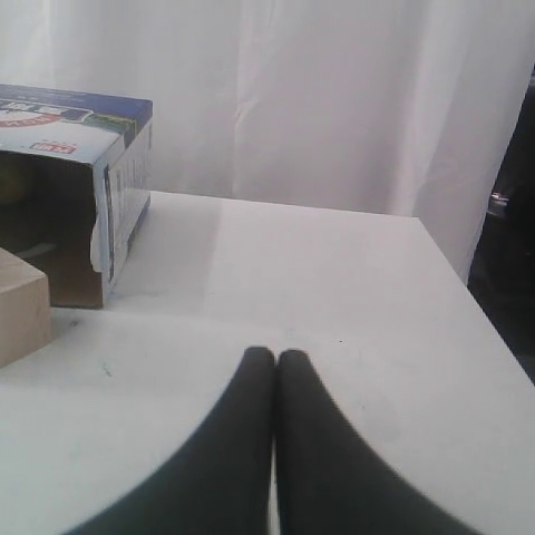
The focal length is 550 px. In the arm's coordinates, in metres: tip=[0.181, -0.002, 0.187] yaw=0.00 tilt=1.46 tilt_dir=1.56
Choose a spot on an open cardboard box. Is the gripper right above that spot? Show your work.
Open cardboard box: pixel (124, 196)
Where the gripper would land: below the picture
Gap right in the picture ≈ -0.130 m
Gap up in the picture ≈ 0.387 m
Picture right, in the arm's axes = (cos(yaw), sin(yaw)) = (cos(0.00), sin(0.00)) = (1.000, 0.000)
Picture up, in the arm's axes = (-sin(yaw), cos(yaw)) = (0.000, 1.000)
Move = gap right · picture right + gap up · picture up = -0.130 · (1.000, 0.000) + 0.387 · (0.000, 1.000) = (-0.130, 0.387) m
Target = tip + move = (0.181, -0.002) + (-0.130, 0.387) = (0.051, 0.385) m
Distance to move = √((-0.130)² + 0.387²) = 0.408 m
Lined up (within 0.02 m)? 0.408 ≥ 0.02, so no
